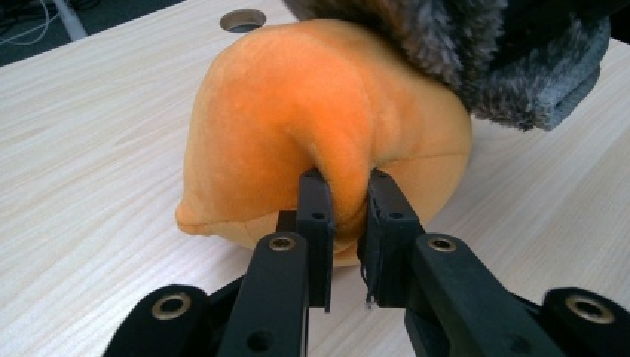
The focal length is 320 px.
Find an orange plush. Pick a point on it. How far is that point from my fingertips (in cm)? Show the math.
Where the fingertips would meet: at (342, 200), depth: about 11.4 cm
Orange plush: at (315, 100), depth: about 8.6 cm
Forward = object depth - fingertip depth = 8.6 - 11.4 = -2.8 cm
Right of the fingertips: about -0.9 cm
Down from the fingertips: about -2.8 cm
Total distance = sqrt(forward^2 + right^2 + down^2) = sqrt((-2.8)^2 + (-0.9)^2 + (-2.8)^2) = 4.1 cm
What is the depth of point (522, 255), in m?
0.187
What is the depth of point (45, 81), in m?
0.289
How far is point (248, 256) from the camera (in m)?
0.188
